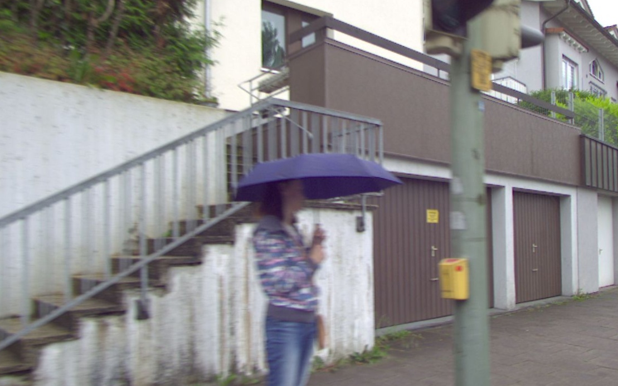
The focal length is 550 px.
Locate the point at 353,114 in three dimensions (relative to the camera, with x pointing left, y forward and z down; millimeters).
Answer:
(-470, 5829, -785)

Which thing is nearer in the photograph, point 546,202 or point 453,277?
point 453,277

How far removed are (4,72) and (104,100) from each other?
2.83ft

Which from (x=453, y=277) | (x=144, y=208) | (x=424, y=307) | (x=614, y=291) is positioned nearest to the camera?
(x=144, y=208)

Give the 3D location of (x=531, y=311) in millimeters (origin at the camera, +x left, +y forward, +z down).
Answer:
(-3831, 9282, 1954)

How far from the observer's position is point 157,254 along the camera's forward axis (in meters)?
4.48

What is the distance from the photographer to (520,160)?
1004 centimetres

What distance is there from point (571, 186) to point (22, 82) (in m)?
10.7

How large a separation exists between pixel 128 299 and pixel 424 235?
528 cm

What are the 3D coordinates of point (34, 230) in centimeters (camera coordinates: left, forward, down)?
(210, 432, 29)

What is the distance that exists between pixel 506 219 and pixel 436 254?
2.04 m

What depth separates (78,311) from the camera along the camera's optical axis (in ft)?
13.2

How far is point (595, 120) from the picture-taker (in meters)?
15.2

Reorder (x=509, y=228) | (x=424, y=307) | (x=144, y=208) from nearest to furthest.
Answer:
1. (x=144, y=208)
2. (x=424, y=307)
3. (x=509, y=228)

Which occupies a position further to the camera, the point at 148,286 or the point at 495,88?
the point at 148,286

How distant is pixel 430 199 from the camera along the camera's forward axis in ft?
28.3

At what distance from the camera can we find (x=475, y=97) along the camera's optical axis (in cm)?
283

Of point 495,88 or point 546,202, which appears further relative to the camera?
point 546,202

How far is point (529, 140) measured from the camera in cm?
1035

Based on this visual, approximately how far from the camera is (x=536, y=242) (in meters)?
11.1

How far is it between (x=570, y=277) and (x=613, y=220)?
4012mm

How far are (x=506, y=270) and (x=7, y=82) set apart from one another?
321 inches

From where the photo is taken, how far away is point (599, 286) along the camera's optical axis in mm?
12334
